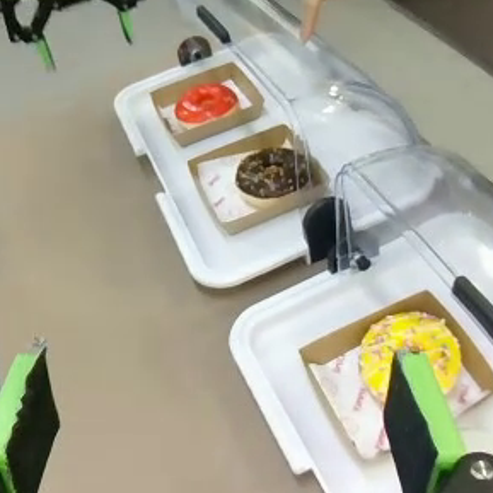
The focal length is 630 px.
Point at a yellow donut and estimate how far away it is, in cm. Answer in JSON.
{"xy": [423, 333], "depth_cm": 53.1}
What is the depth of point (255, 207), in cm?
74.2
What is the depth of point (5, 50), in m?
3.136
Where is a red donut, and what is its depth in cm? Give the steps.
Position in the image: (205, 103)
Edges: (176, 112), (235, 92)
Apparent size = √((235 − 176)² + (112 − 92)²) = 62 px
Physical size ≈ 8.8 cm
Depth = focal length × physical size ÷ apparent size = 630 × 8.8 ÷ 62 = 89.4 cm
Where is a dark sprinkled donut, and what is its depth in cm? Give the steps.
Position in the image: (273, 171)
Edges: (237, 174), (309, 174)
Apparent size = 309 − 237 = 72 px
Physical size ≈ 8.8 cm
Depth = focal length × physical size ÷ apparent size = 630 × 8.8 ÷ 72 = 77.0 cm
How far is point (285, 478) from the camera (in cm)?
50.1
